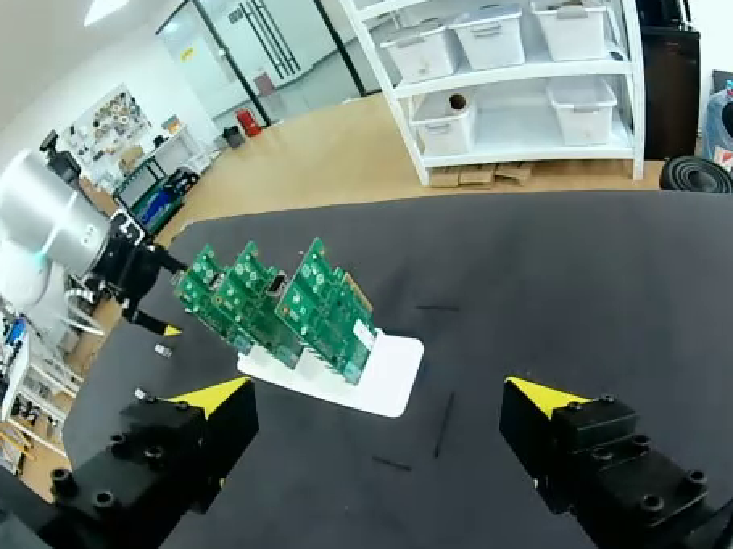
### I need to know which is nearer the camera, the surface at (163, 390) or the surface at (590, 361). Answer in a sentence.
The surface at (590, 361) is closer.

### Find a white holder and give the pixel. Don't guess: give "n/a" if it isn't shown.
(371, 374)

